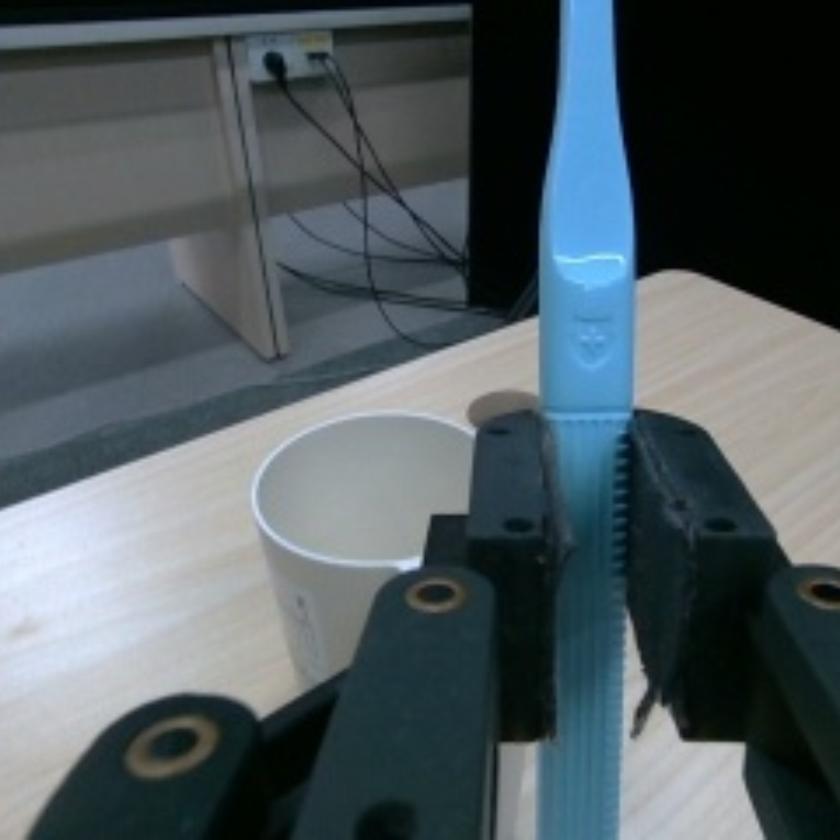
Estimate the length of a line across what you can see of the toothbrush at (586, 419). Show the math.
Actual size: about 1.0 cm
Edges: (546, 419), (627, 420)
Apparent size = sqrt((627 - 546)^2 + (420 - 419)^2) = 81 px
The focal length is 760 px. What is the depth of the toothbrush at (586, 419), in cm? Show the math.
Distance from the camera = focal length * actual size / apparent size = 760 * 1.0 / 81 = 9.4 cm
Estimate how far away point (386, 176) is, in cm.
169.4
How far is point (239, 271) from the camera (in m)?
1.705
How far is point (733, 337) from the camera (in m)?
0.531
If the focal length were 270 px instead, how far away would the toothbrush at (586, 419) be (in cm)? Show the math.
Distance from the camera = focal length * actual size / apparent size = 270 * 1.0 / 81 = 3.3 cm
